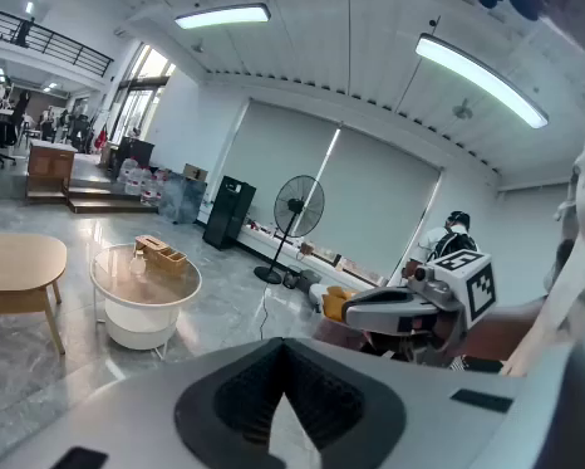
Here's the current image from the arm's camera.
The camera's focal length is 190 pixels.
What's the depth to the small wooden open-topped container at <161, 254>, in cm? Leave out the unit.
93.6
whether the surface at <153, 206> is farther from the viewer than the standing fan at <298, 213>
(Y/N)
Y
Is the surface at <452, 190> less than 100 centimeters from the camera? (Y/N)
N
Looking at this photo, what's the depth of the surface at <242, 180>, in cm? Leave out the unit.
332.2
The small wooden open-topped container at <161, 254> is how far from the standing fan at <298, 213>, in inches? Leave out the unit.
69.9
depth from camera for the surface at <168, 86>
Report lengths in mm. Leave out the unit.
3433
